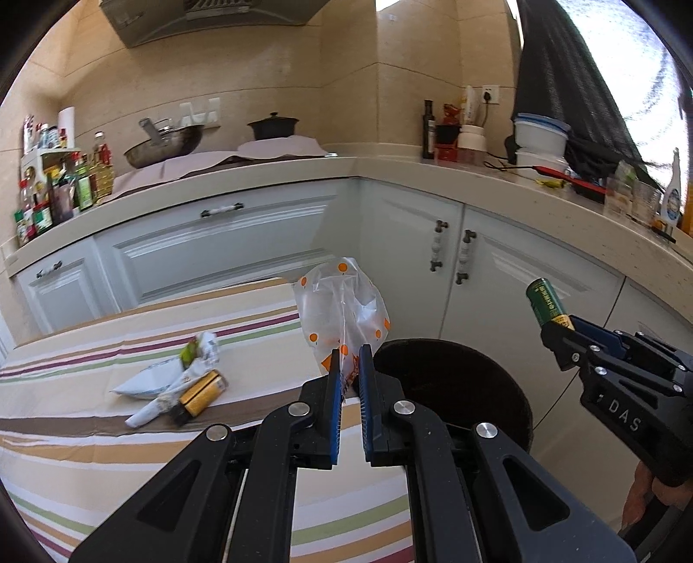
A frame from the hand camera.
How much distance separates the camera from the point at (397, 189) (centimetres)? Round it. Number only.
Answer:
64
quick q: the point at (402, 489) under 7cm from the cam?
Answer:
No.
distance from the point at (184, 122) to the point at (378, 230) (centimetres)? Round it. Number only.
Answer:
93
